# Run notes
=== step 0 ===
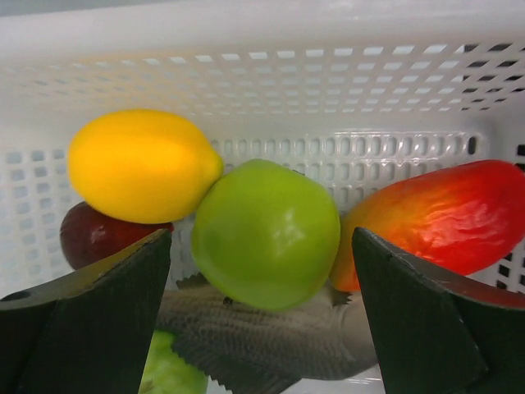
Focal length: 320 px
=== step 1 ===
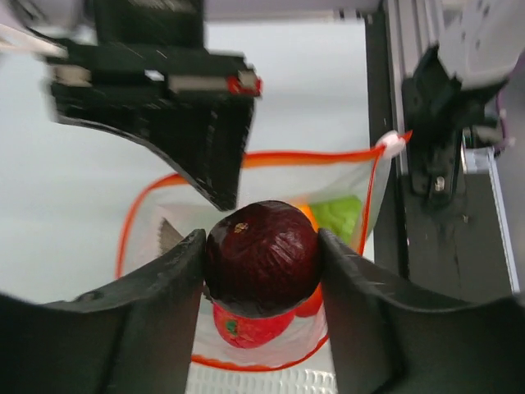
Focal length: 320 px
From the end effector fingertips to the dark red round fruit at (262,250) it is 3.3 centimetres.
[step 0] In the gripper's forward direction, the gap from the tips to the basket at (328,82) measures 4.9 centimetres.
